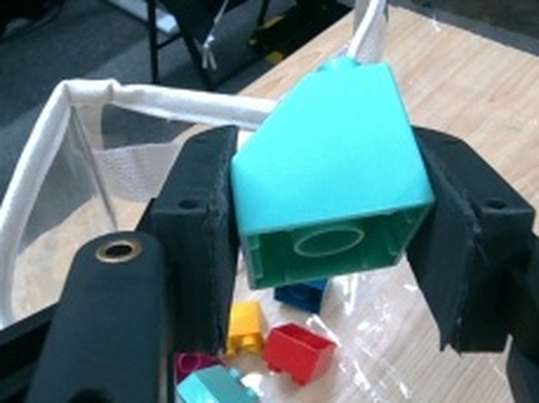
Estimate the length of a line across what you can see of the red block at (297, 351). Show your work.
Physical size ≈ 2.7 cm
Edges: (289, 371), (308, 330)
Size in pixels = √((308 - 289)² + (371 - 330)²) = 45 px
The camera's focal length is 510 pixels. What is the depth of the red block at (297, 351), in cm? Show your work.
Distance from the camera = focal length · physical size / size in pixels = 510 · 2.7 / 45 = 30.6 cm
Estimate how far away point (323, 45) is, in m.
0.519
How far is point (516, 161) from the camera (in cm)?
39.2
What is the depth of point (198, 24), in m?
1.004
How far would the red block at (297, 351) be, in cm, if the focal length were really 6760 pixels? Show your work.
Distance from the camera = focal length · physical size / size in pixels = 6760 · 2.7 / 45 = 405.6 cm
